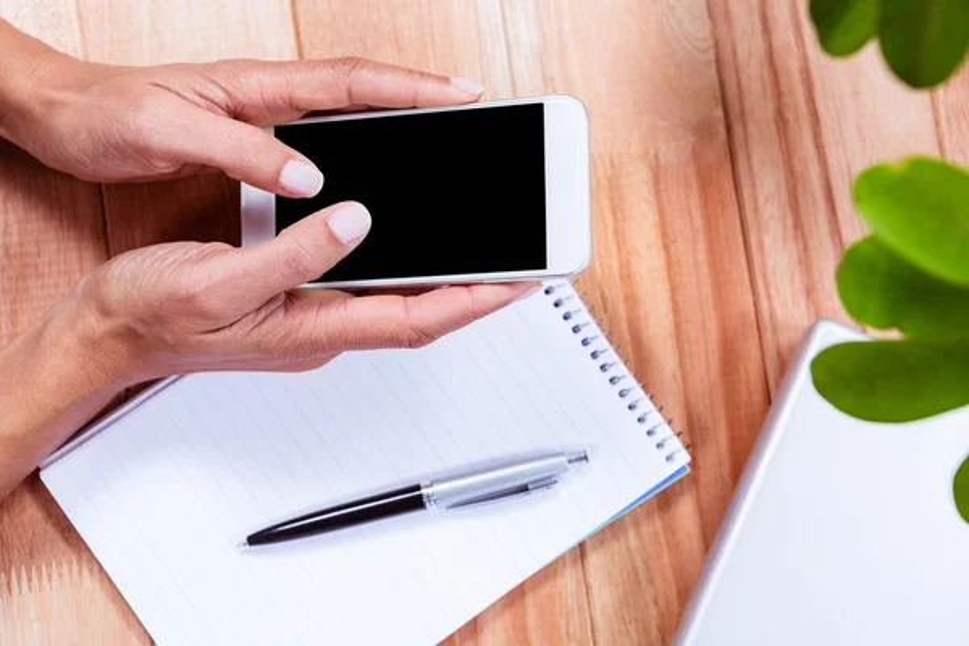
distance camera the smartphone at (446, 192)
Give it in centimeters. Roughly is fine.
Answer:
approx. 52 centimetres
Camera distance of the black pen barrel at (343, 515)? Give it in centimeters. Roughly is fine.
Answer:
approx. 56 centimetres
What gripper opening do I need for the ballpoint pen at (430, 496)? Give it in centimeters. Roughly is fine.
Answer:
approx. 1 centimetre
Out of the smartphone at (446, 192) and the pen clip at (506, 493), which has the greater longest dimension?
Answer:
the smartphone
